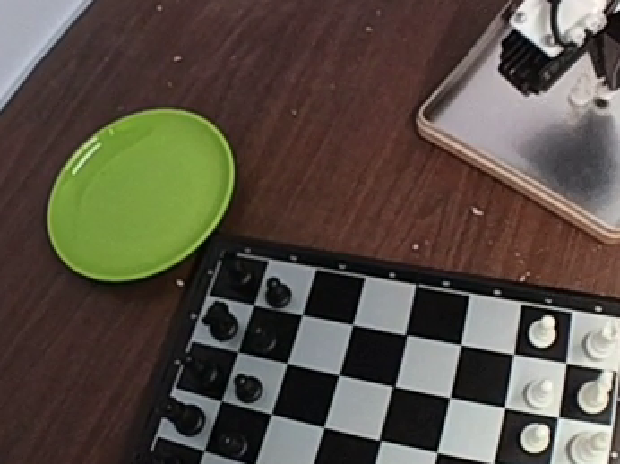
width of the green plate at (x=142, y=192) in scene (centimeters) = 15.1
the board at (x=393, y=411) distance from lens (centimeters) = 31.4
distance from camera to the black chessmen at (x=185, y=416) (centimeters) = 33.9
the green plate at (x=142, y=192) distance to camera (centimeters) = 45.6
